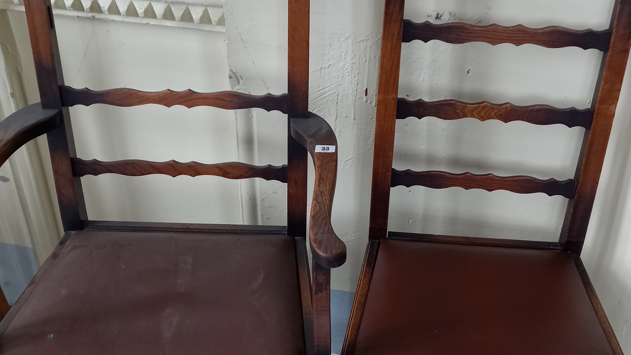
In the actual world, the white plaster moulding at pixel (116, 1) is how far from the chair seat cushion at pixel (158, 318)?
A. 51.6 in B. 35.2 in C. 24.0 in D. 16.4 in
C
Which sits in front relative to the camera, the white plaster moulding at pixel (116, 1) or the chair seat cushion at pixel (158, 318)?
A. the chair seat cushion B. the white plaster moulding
A
